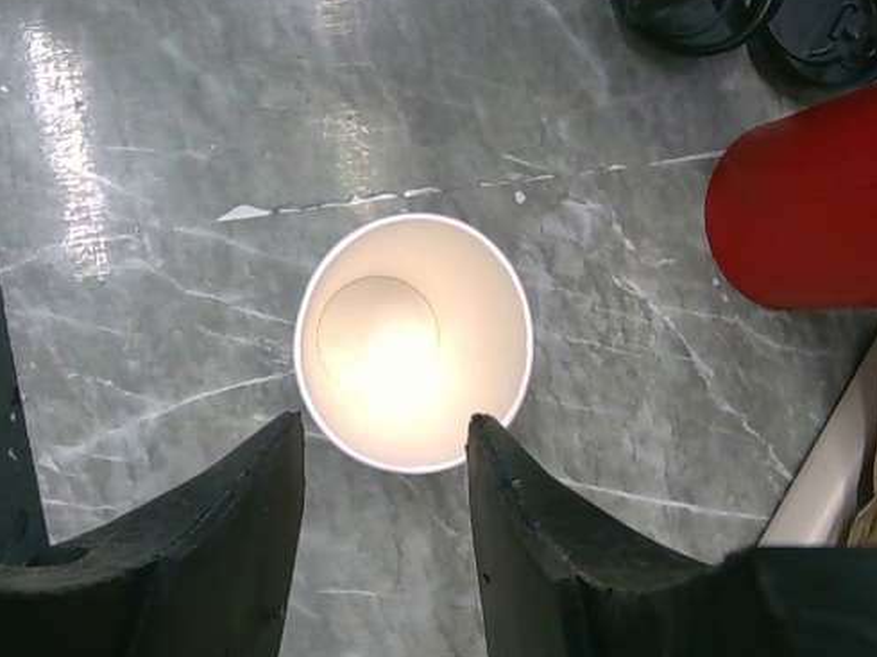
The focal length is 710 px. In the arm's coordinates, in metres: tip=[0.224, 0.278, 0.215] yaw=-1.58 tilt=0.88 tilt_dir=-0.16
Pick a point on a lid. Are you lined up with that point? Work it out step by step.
Lid: pixel (840, 29)
Spot straight below the gripper: (333, 380)
Gap right in the picture ≈ 0.272 m
Gap up in the picture ≈ 0.188 m
Picture right, in the arm's axes = (cos(yaw), sin(yaw)) = (cos(-1.58), sin(-1.58)) = (-0.009, -1.000)
Picture up, in the arm's axes = (-sin(yaw), cos(yaw)) = (1.000, -0.009)
Move = gap right × picture right + gap up × picture up = 0.272 × (-0.009, -1.000) + 0.188 × (1.000, -0.009) = (0.186, -0.274) m
Target = tip + move = (0.224, 0.278) + (0.186, -0.274) = (0.410, 0.004) m
Distance to move = √(0.186² + (-0.274)²) = 0.331 m
Lined up (within 0.02 m)? 0.331 ≥ 0.02, so no
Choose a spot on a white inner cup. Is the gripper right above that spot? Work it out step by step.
White inner cup: pixel (416, 321)
Spot straight below the gripper: (333, 380)
Gap right in the picture ≈ 0.042 m
Gap up in the picture ≈ 0.028 m
Picture right, in the arm's axes = (cos(yaw), sin(yaw)) = (cos(-1.58), sin(-1.58)) = (-0.009, -1.000)
Picture up, in the arm's axes = (-sin(yaw), cos(yaw)) = (1.000, -0.009)
Move = gap right × picture right + gap up × picture up = 0.042 × (-0.009, -1.000) + 0.028 × (1.000, -0.009) = (0.028, -0.042) m
Target = tip + move = (0.224, 0.278) + (0.028, -0.042) = (0.252, 0.236) m
Distance to move = √(0.028² + (-0.042)²) = 0.050 m
Lined up (within 0.02 m)? 0.050 ≥ 0.02, so no
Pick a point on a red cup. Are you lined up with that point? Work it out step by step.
Red cup: pixel (840, 203)
Spot straight below the gripper: (333, 380)
Gap right in the picture ≈ 0.210 m
Gap up in the picture ≈ 0.078 m
Picture right, in the arm's axes = (cos(yaw), sin(yaw)) = (cos(-1.58), sin(-1.58)) = (-0.009, -1.000)
Picture up, in the arm's axes = (-sin(yaw), cos(yaw)) = (1.000, -0.009)
Move = gap right × picture right + gap up × picture up = 0.210 × (-0.009, -1.000) + 0.078 × (1.000, -0.009) = (0.076, -0.211) m
Target = tip + move = (0.224, 0.278) + (0.076, -0.211) = (0.300, 0.067) m
Distance to move = √(0.076² + (-0.211)²) = 0.224 m
Lined up (within 0.02 m)? 0.224 ≥ 0.02, so no
